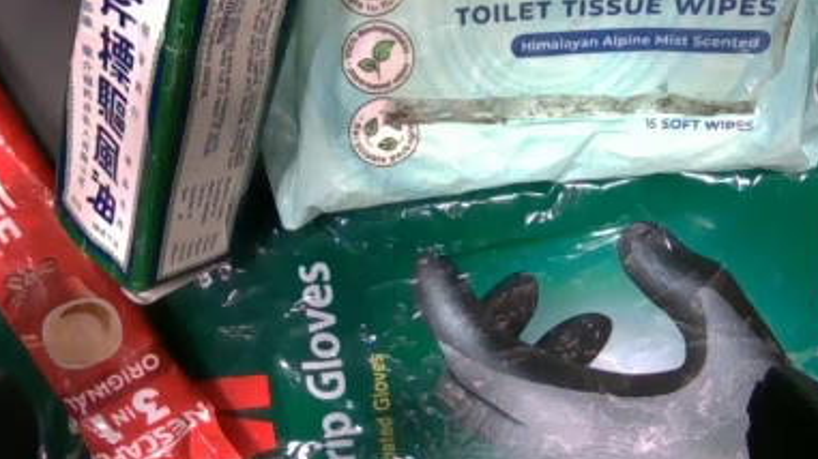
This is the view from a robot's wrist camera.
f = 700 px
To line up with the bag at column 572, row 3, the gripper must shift right.
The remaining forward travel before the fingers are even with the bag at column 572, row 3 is 2.7 inches.
